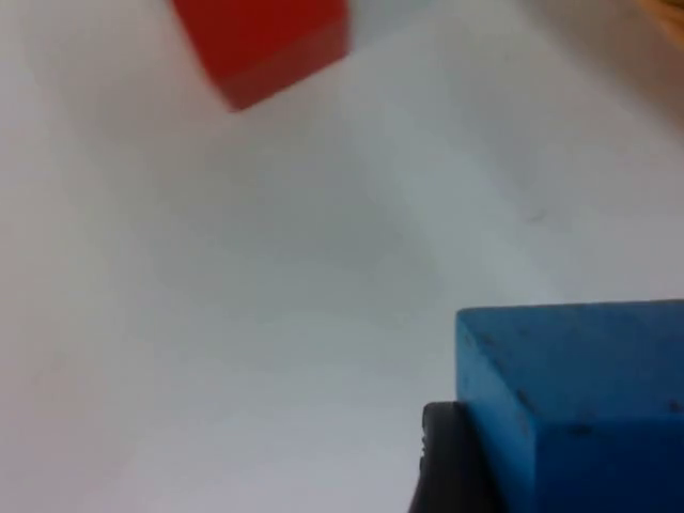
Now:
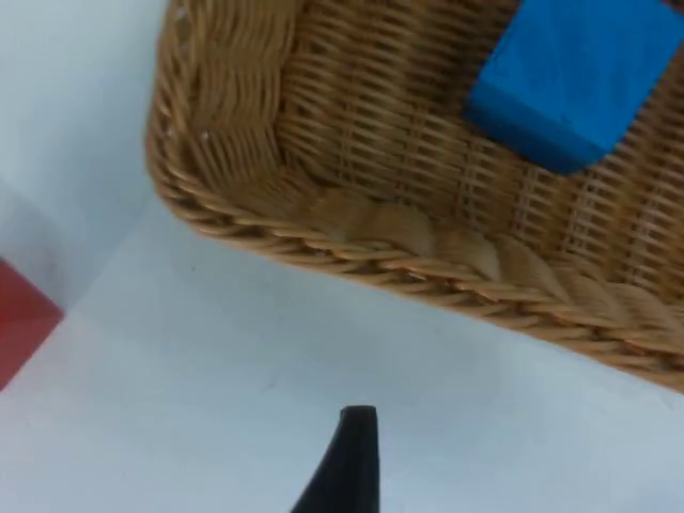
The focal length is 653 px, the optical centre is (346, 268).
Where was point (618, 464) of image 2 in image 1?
out of view
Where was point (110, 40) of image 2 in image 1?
out of view
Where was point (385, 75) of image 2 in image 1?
out of view
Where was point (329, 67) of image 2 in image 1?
out of view
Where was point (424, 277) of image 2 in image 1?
out of view
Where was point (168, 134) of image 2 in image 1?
out of view
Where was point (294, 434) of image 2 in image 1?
[540, 290]
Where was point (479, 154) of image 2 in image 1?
out of view
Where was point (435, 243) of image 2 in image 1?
out of view
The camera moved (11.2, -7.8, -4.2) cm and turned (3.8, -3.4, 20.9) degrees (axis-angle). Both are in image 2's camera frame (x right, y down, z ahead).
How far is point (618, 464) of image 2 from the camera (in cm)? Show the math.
In image 1: out of view, so can't triangulate
Estimated depth ~ 28.0 cm
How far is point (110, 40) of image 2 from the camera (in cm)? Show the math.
In image 1: out of view, so can't triangulate
Estimated depth ~ 29.7 cm
